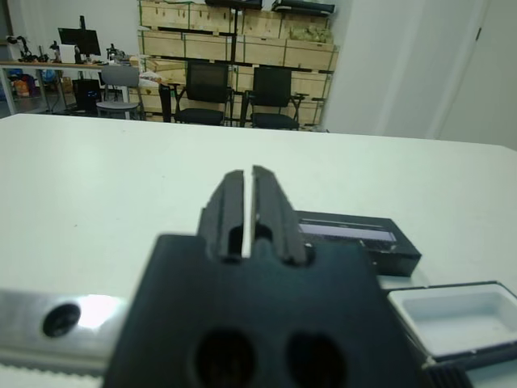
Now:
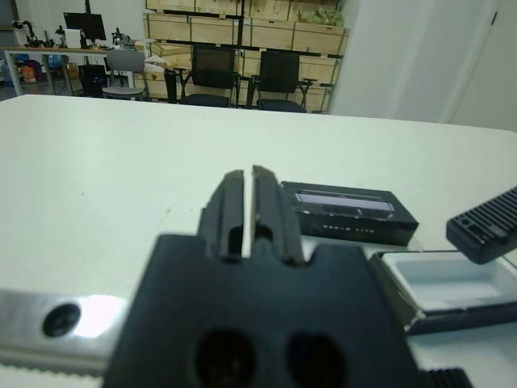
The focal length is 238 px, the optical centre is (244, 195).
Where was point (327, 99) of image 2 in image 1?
[319, 113]
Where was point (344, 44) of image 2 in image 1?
[334, 60]
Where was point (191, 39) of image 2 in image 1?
[185, 55]
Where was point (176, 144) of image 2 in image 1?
[172, 166]
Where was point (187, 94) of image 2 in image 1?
[182, 108]
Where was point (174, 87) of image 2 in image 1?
[168, 102]
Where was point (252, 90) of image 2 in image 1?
[246, 104]
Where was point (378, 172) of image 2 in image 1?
[375, 194]
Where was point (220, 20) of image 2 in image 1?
[213, 37]
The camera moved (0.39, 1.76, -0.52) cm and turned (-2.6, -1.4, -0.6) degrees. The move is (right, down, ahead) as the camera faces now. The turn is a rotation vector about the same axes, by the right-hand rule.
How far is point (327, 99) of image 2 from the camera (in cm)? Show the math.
Same point in image 1: (319, 113)
Lens distortion: small
Without the rotation = (319, 113) rotated by (2.6, 1.4, 0.6) degrees = (328, 101)
Disparity in y = 101 − 99 = 2 px, too small to triangulate
Estimated depth ≈ 277.9 cm
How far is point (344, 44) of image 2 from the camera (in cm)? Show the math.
Same point in image 1: (334, 60)
Lens distortion: small
Without the rotation = (334, 60) rotated by (2.6, 1.4, 0.6) degrees = (345, 45)
Disparity in x = 345 − 344 = 1 px, too small to triangulate
Estimated depth ≈ 253.8 cm
